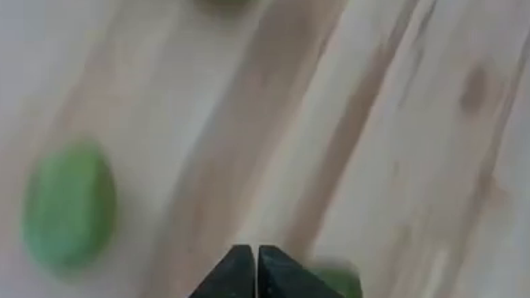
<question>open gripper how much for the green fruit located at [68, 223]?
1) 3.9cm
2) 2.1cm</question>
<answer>1</answer>
